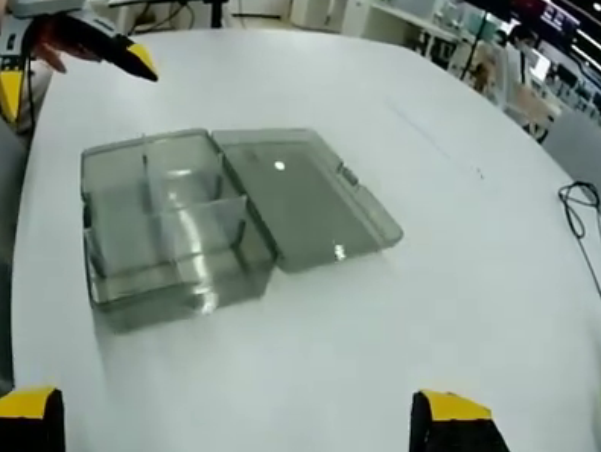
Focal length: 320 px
I want to know how far the point at (443, 54) is from the camera. In cm, please. No need to be exact.
334 centimeters
So how far away from us is the point at (209, 159) in this picture, in cm? No need to be exact.
28 centimeters
Judging by depth only, is the point at (67, 407) nearer to the viewer than the point at (298, 28)?
yes
Could you estimate how far the point at (410, 251) is from the camera, in cm? No need to be exact.
30 centimeters
Give the depth of the point at (428, 436) relative to the camera. In cm, please. No need to be exact.
8 centimeters
Distance of the point at (434, 436) from the lens, in cm? No need to be exact.
7 centimeters
